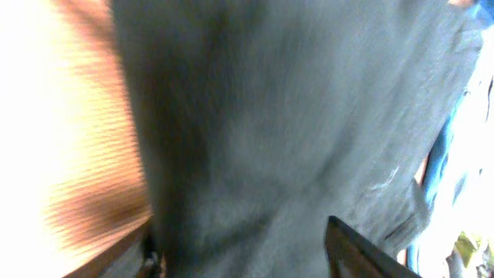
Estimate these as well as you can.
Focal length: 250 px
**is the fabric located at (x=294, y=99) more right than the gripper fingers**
yes

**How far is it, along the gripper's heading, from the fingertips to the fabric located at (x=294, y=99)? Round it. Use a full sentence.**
The approach-axis offset between the TCP and the fabric located at (x=294, y=99) is 6 cm.

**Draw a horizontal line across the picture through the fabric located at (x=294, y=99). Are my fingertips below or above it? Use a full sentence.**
The fingertips appear below the fabric located at (x=294, y=99) in the picture.

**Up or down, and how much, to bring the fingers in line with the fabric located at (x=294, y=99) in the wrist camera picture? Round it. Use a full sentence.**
The up/down move of the end effector in its own frame that lines it up with the fabric located at (x=294, y=99) is 3 cm up.

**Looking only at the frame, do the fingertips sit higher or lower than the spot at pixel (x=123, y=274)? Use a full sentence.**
In the frame, the fingertips appear higher than the spot at pixel (x=123, y=274).

